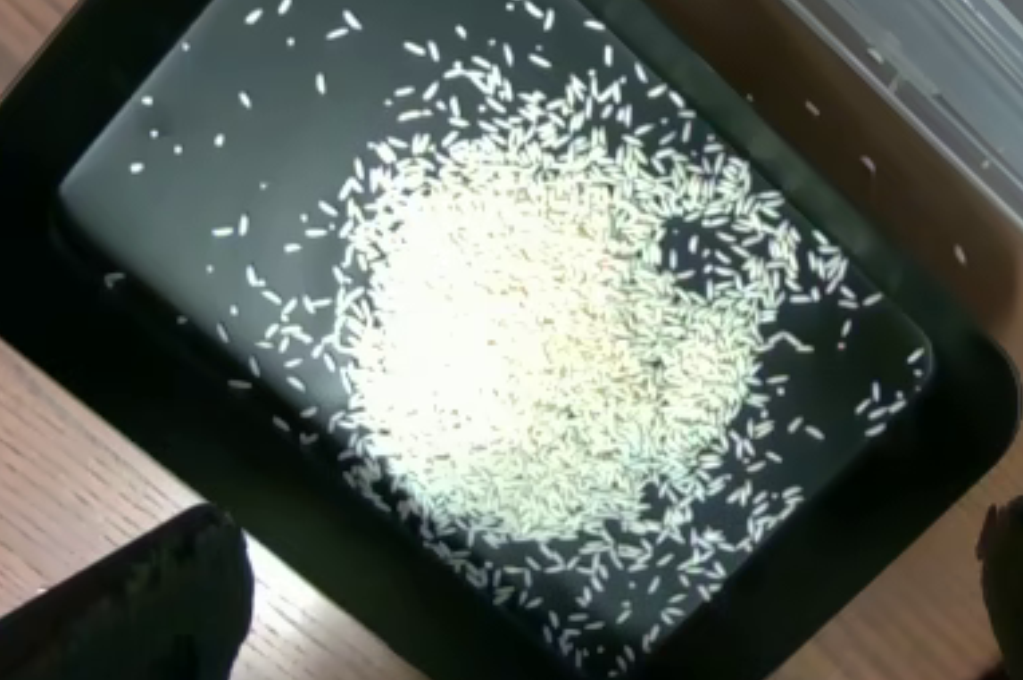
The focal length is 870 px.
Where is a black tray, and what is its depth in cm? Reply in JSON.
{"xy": [22, 247], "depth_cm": 26.2}
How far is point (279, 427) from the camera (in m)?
0.285
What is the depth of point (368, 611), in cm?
27.4
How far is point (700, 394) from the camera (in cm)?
28.5
